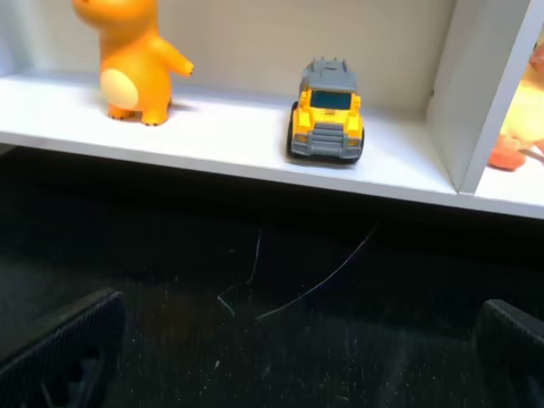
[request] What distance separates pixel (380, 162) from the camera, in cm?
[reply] 31.9 centimetres.
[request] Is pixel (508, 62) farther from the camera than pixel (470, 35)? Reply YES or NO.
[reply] NO.
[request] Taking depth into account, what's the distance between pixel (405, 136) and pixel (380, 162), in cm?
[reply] 7.5 centimetres.
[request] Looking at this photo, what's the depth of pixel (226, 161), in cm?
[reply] 30.6 centimetres.
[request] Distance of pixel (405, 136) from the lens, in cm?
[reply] 37.2 centimetres.
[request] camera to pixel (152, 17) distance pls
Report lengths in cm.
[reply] 31.8 centimetres.
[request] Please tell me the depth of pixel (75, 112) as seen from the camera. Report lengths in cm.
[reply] 38.3 centimetres.
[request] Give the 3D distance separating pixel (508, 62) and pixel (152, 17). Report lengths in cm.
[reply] 27.9 centimetres.
